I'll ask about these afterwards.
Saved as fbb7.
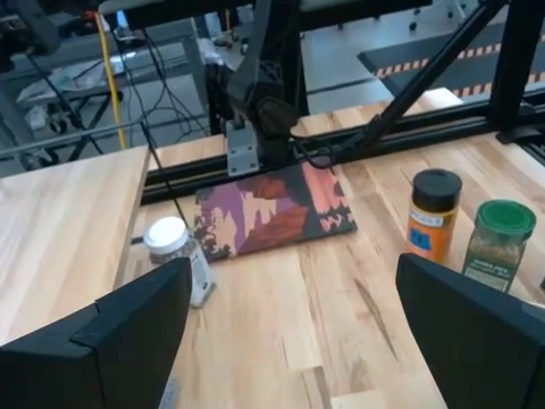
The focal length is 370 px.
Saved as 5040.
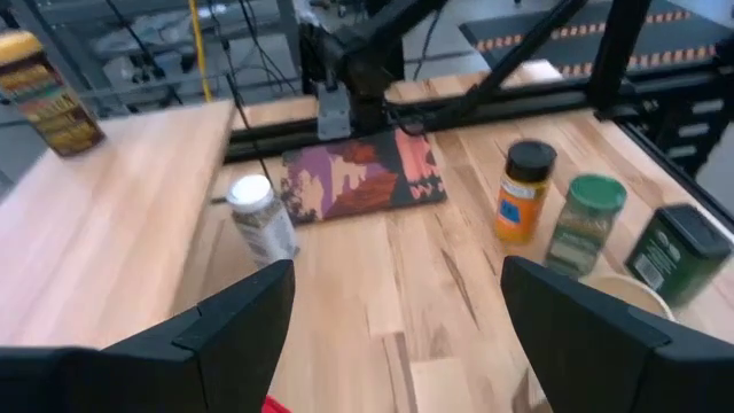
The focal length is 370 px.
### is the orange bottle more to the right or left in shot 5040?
right

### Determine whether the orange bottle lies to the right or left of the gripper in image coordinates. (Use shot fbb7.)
right

